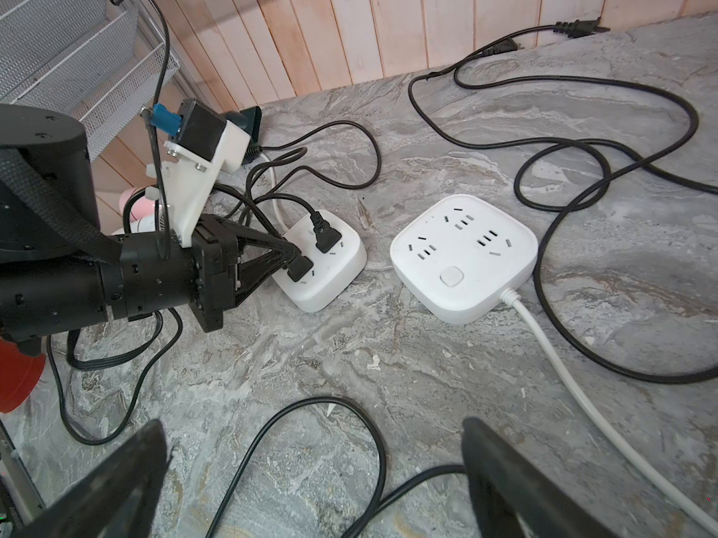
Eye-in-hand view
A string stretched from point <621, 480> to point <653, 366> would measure 71 millimetres.
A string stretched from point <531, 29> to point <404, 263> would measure 397 millimetres.
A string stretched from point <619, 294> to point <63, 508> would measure 322 millimetres.
